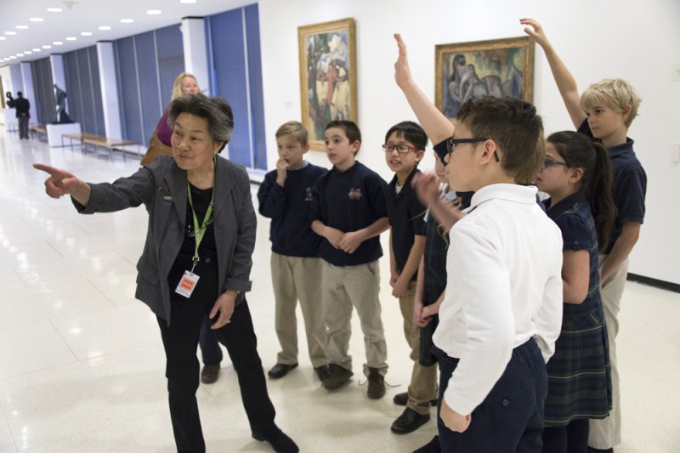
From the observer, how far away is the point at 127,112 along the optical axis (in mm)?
19328

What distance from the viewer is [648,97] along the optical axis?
5.18 m

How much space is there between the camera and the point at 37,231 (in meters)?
7.99

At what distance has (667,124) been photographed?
5109mm

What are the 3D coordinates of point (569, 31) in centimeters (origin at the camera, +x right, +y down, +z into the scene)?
(215, -182, 562)

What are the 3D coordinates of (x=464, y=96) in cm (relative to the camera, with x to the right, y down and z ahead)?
(139, -146, 674)

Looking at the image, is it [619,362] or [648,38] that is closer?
[619,362]

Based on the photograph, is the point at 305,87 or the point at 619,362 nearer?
the point at 619,362

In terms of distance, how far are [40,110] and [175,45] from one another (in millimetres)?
16523

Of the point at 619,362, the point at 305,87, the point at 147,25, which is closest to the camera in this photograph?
the point at 619,362

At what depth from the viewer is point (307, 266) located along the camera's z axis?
3518 millimetres

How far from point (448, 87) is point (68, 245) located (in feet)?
16.0

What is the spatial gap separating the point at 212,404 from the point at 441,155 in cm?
202

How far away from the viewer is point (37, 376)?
3.80 metres

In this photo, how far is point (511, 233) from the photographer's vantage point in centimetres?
144

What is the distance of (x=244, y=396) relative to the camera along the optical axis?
9.25 ft

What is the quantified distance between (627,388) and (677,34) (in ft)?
10.1

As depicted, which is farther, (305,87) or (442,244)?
(305,87)

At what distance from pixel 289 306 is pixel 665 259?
3582 millimetres

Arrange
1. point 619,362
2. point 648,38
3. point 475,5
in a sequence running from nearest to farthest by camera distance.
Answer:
1. point 619,362
2. point 648,38
3. point 475,5

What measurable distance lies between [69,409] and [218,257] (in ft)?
5.18

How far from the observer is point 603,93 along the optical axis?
2.60 m

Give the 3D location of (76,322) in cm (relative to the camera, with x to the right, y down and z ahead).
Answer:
(-207, 75, 472)
